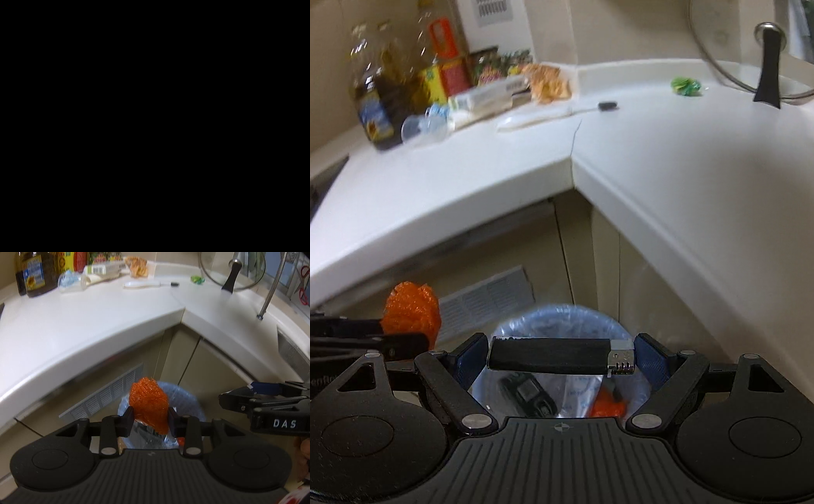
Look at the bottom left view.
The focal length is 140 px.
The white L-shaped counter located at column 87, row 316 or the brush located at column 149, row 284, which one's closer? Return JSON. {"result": "white L-shaped counter"}
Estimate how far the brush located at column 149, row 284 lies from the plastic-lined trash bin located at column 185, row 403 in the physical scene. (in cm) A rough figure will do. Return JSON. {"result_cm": 36}
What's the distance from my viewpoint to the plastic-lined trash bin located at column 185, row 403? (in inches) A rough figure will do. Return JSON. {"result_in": 17}
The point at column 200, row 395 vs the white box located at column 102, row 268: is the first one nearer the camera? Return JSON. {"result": false}
